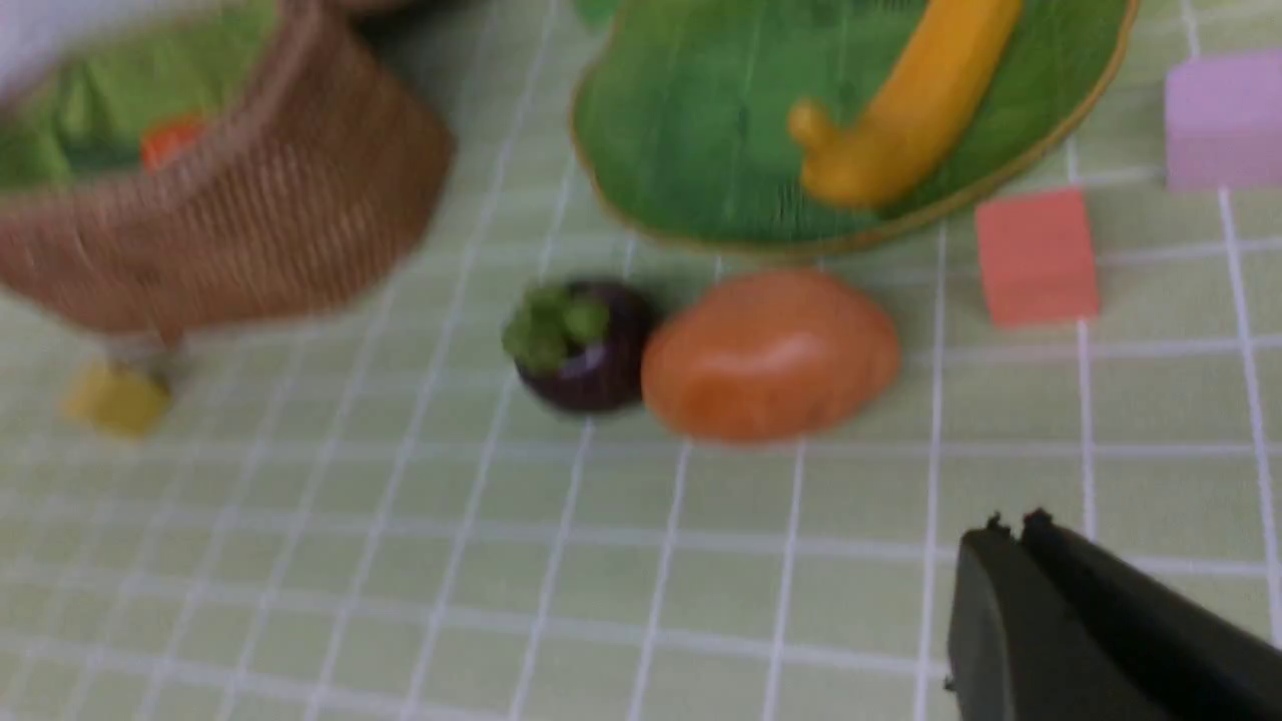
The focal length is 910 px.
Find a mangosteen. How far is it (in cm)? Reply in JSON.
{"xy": [585, 318], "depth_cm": 34.7}
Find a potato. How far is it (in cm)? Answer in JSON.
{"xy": [767, 364], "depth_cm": 30.6}
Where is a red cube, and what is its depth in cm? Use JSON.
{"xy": [1035, 226], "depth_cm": 30.4}
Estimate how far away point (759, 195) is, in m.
0.410
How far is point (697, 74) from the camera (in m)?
0.475
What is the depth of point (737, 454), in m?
0.353
